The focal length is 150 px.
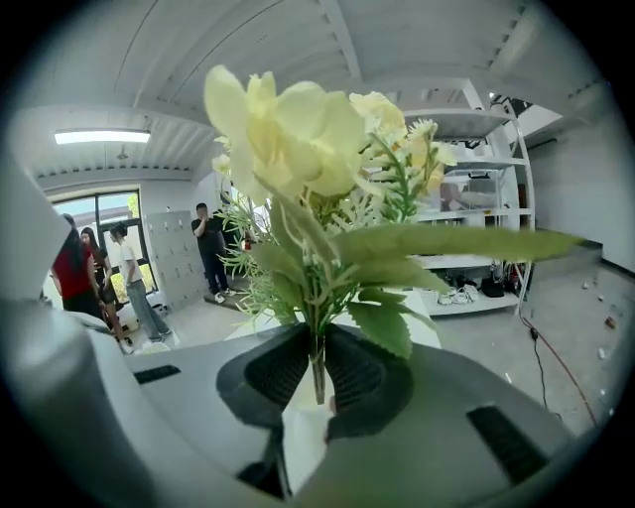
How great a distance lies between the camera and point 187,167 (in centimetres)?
241.5

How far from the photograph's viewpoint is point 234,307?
2057mm

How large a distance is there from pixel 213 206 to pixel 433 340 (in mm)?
4454

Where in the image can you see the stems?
(317, 368)

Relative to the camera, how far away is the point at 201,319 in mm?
1833

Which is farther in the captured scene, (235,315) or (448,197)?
(235,315)

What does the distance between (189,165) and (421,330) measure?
4.215 meters

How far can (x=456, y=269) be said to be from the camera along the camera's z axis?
1.332 metres

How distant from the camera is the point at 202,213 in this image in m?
1.885

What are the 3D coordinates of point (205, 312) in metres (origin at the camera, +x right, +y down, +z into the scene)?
(-1.831, 0.989, 2.043)

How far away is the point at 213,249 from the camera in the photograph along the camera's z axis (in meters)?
2.067

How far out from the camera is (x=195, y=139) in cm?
171.4

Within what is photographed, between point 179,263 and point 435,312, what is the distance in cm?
379.4

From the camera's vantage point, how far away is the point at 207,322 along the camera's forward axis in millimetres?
1766

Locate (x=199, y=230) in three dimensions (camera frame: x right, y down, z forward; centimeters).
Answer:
(-169.8, -31.0, 184.2)

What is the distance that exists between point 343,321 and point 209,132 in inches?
120.56
